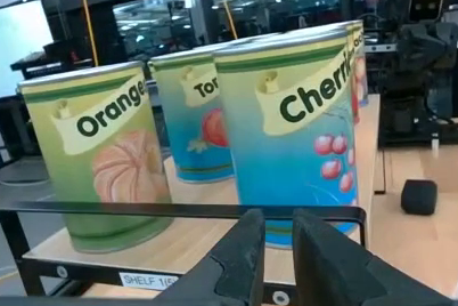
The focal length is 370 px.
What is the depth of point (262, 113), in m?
0.164
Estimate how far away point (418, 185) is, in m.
0.493
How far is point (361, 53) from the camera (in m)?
0.436
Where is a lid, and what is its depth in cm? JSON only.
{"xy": [92, 72], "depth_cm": 18.6}
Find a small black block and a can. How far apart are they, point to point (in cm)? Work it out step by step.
Small black block: pixel (418, 198), depth ≈ 47.4 cm
Can: pixel (285, 75), depth ≈ 15.6 cm
Gap in the image plane ≈ 22.7 cm
Depth gap = 47.4 - 15.6 = 31.8 cm
Distance = sqrt(gap in the image plane^2 + depth gap^2) = sqrt(22.7^2 + 31.8^2) = 39.1 cm
